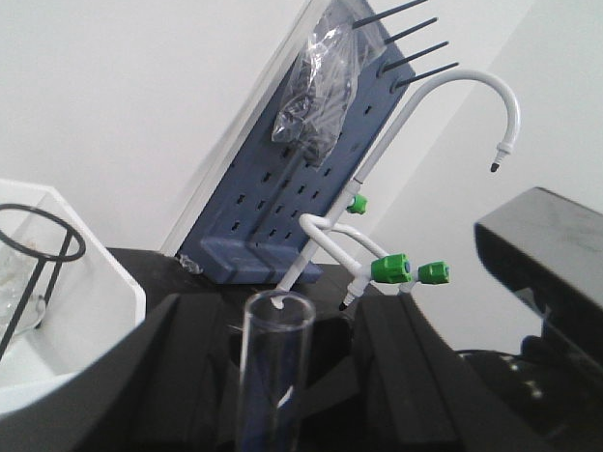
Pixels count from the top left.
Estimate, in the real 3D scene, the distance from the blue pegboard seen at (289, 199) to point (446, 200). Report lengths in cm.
57.9
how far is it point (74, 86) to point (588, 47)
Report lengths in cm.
121.4
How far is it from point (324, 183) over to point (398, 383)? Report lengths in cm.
97.0
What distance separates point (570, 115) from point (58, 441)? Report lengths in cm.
138.0
